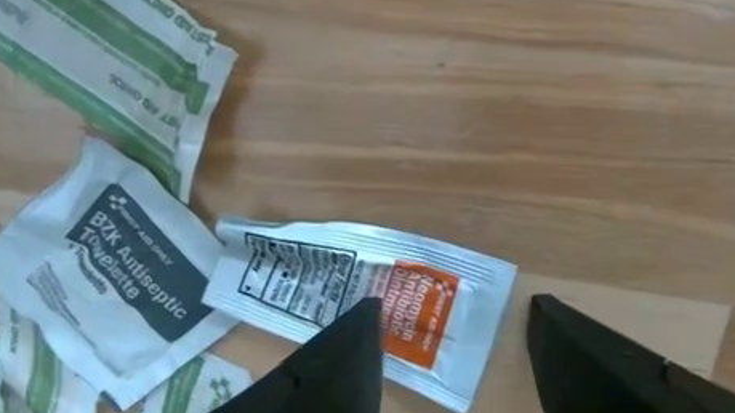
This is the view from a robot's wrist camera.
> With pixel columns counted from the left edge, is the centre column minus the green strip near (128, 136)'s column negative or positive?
positive
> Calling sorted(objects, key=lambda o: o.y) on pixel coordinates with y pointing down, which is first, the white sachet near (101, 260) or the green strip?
the green strip
